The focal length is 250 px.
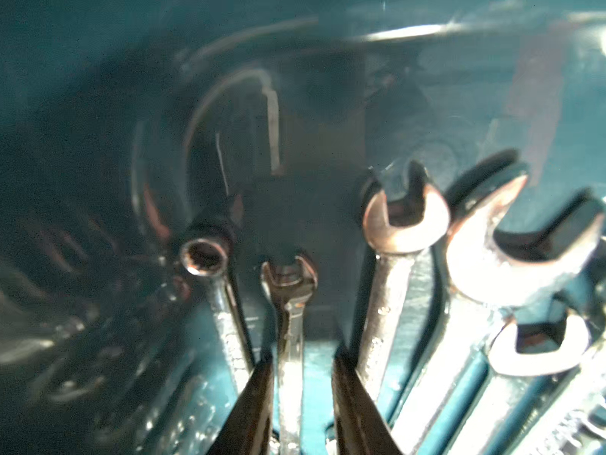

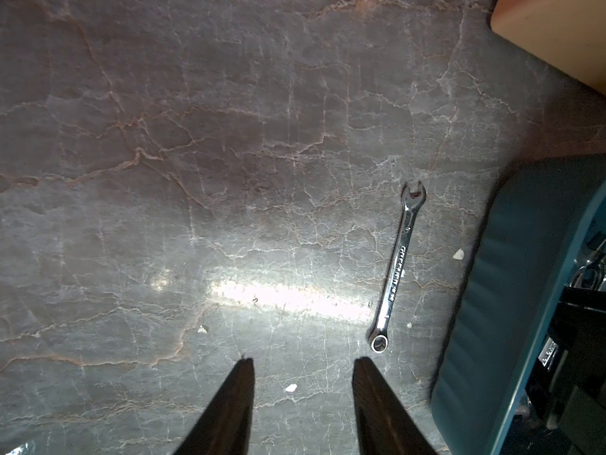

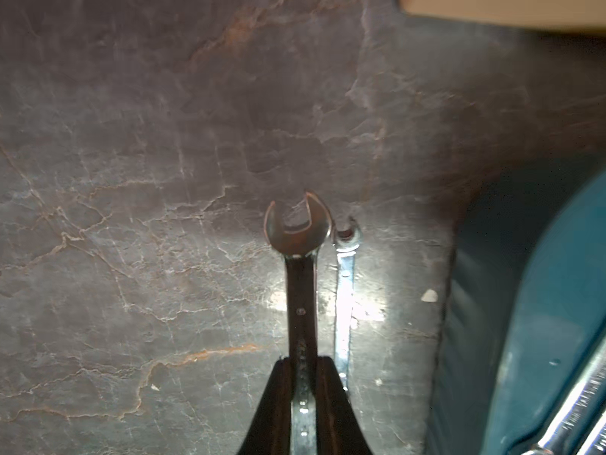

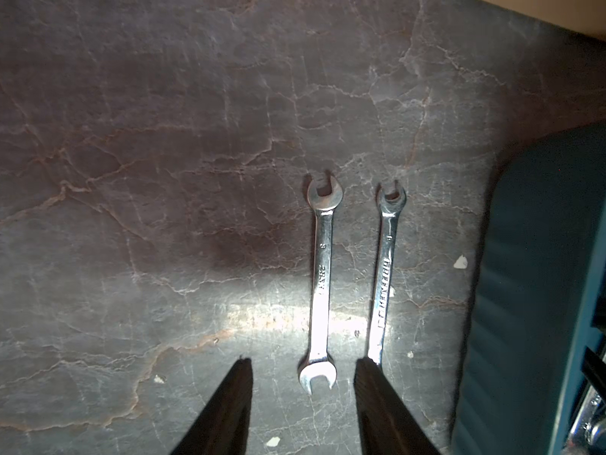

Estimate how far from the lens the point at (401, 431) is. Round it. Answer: Approx. 0.06 m
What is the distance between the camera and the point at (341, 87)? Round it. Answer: Approx. 0.14 m
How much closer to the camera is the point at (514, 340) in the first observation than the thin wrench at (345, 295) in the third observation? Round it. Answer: 0.08 m
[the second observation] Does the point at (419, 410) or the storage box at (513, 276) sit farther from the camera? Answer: The point at (419, 410)
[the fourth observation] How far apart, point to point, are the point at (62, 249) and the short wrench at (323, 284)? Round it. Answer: Approx. 0.14 m
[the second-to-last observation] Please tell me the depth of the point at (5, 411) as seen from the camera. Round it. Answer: Approx. 0.19 m
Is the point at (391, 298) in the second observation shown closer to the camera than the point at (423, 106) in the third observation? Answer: No
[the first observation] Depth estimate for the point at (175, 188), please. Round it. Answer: Approx. 0.07 m
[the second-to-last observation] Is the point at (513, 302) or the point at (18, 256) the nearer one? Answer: The point at (513, 302)
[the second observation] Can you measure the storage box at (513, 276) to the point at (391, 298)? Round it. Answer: Approx. 0.08 m
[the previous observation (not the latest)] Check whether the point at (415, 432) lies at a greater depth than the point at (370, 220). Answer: Yes
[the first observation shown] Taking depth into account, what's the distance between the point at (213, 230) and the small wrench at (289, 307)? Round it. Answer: Approx. 0.03 m
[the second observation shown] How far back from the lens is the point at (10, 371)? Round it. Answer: Approx. 0.16 m
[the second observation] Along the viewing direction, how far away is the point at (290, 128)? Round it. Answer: Approx. 0.15 m
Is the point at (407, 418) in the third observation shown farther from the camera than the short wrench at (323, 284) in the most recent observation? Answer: Yes
